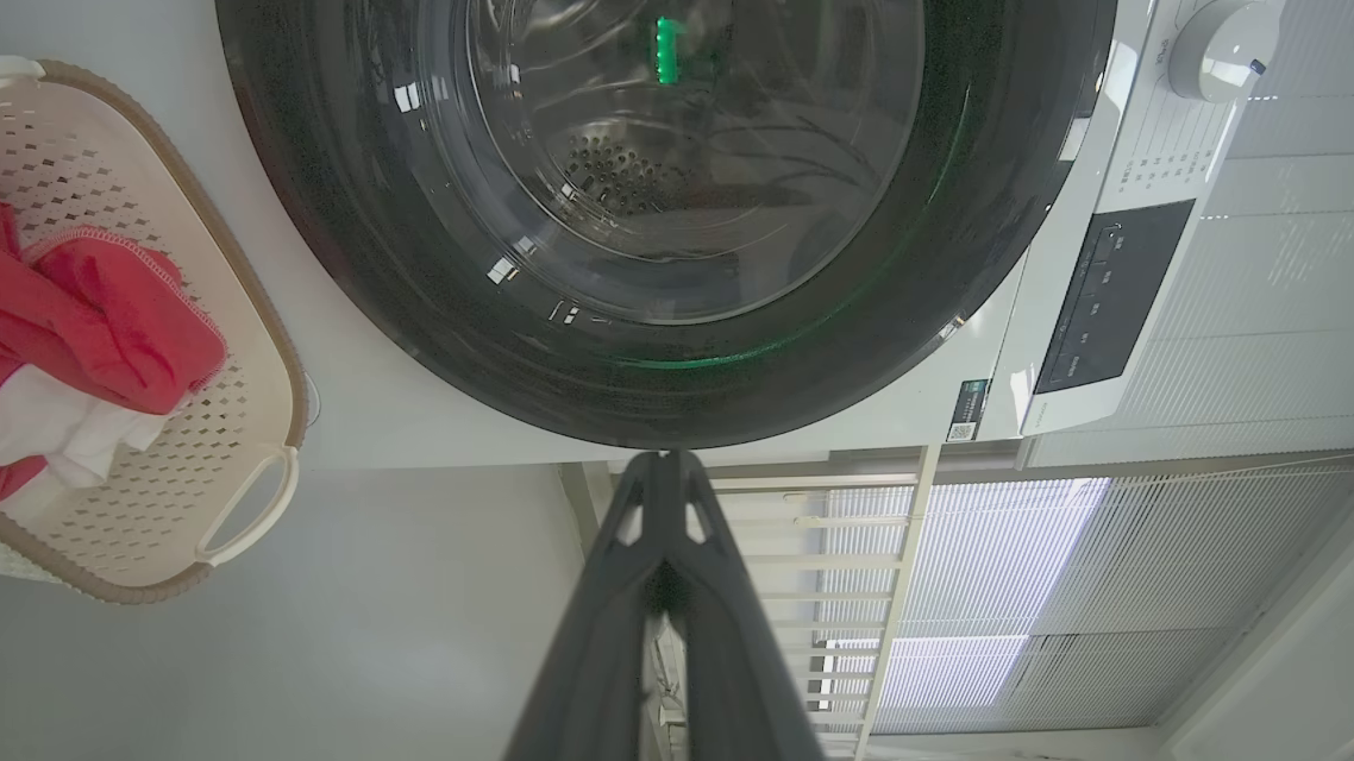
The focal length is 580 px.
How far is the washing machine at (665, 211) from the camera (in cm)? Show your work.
Actual span ≈ 58.5 cm
Edges: (287, 211), (1197, 211)
Apparent span = 1197 − 287 = 910 px
Distance from the camera = focal length × actual span / apparent span = 580 × 58.5 / 910 = 37.3 cm
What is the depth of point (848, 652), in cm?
180.7
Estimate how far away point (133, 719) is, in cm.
42.1
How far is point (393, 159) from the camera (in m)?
0.342
